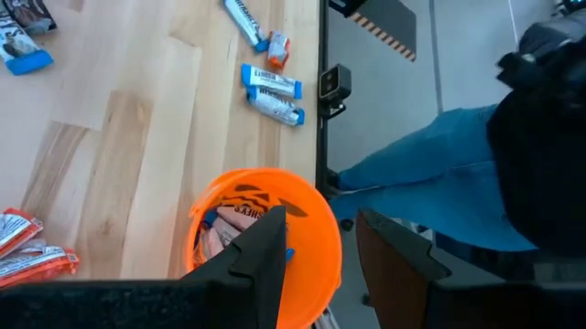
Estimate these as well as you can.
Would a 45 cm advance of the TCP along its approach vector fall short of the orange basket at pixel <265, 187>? no
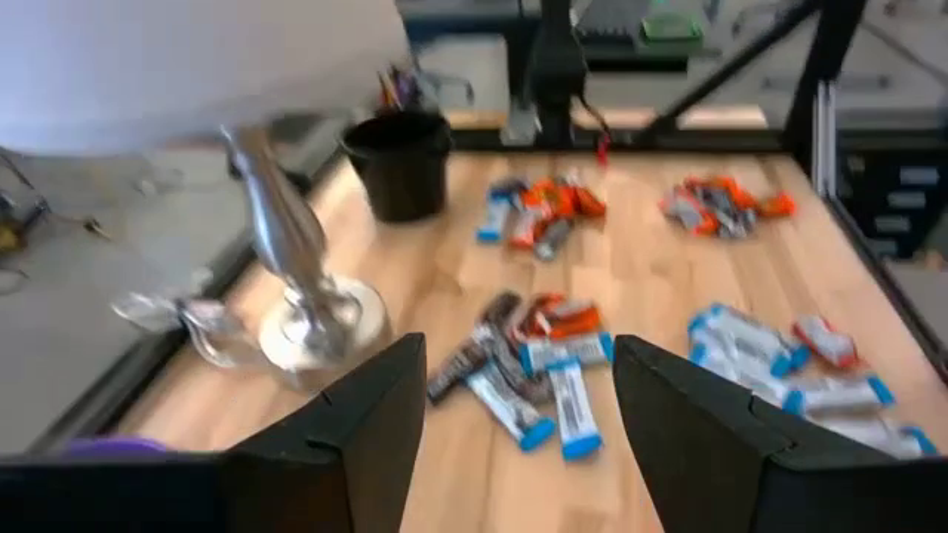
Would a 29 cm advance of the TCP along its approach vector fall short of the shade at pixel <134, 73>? no
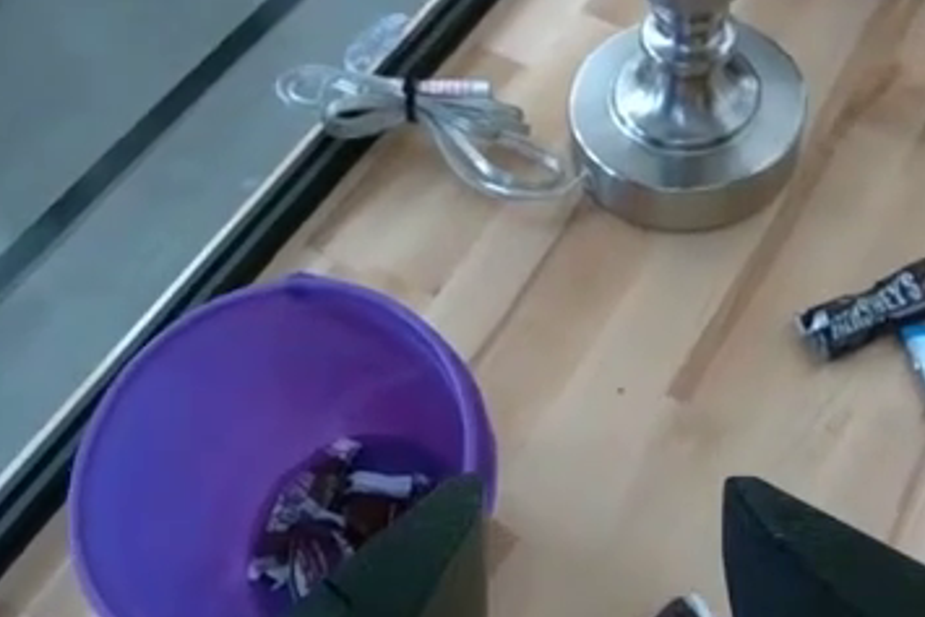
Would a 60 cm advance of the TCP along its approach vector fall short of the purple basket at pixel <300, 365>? no
